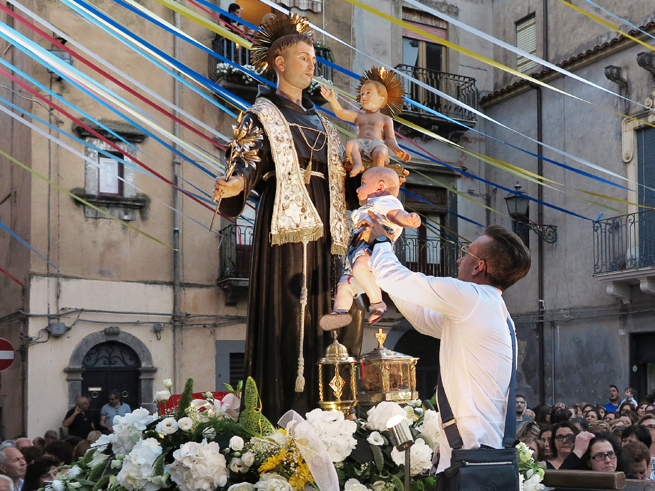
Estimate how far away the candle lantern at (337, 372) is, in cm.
394.9
